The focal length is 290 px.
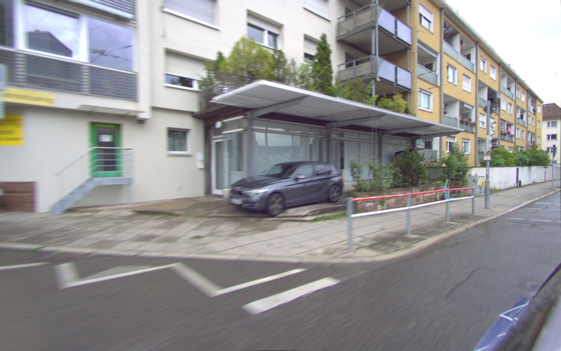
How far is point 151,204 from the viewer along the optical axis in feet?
32.6

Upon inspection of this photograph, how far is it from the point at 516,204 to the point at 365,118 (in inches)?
328

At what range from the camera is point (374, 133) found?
52.8 ft

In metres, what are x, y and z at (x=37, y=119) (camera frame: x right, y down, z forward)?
(-7.21, -1.53, 8.73)

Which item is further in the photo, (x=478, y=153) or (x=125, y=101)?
(x=478, y=153)

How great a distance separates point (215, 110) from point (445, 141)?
19.7 m

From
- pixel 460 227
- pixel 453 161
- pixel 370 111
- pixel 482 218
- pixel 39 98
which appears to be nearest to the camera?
pixel 460 227

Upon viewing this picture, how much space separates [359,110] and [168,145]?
7.61 meters

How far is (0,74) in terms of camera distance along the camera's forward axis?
22.0 ft

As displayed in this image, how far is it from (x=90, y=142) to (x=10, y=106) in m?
2.20

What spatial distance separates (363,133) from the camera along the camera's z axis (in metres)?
15.4

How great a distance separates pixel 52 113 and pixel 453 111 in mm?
28316

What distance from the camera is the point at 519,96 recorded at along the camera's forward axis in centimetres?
4118

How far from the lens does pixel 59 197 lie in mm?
9089

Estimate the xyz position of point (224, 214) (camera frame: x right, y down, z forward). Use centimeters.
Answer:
(-151, 118, 837)

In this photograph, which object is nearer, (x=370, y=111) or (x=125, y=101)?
(x=125, y=101)

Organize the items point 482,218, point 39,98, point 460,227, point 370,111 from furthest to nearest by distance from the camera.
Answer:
point 370,111, point 482,218, point 39,98, point 460,227

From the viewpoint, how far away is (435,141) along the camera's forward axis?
22.5 metres

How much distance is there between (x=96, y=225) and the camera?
728 cm

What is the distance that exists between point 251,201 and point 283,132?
4.26m

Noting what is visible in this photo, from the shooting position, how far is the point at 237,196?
8153 millimetres

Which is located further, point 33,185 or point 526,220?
point 526,220

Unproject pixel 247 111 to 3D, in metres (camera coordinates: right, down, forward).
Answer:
(-1.02, -2.04, 10.12)
